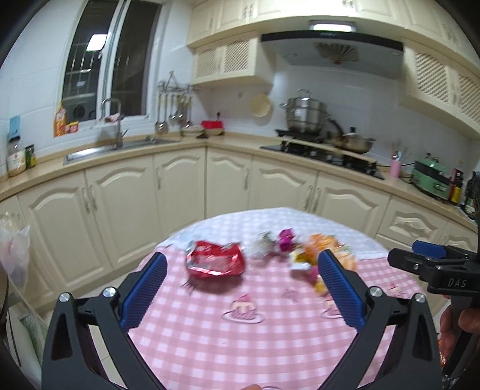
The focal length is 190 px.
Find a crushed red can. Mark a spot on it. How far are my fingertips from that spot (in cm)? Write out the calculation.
Where the fingertips would meet: pixel (241, 248), depth ≈ 13.1 cm
Crushed red can: pixel (214, 262), depth ≈ 26.2 cm
Forward = object depth - fingertip depth = 26.2 - 13.1 = 13.1 cm
Right of the fingertips ≈ -3.9 cm
Down from the fingertips ≈ 5.8 cm
Total distance = √(forward² + right² + down²) = √(13.1² + (-3.9)² + 5.8²) = 14.8 cm
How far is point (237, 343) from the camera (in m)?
0.18
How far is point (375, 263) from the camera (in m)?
0.32
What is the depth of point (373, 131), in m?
1.03
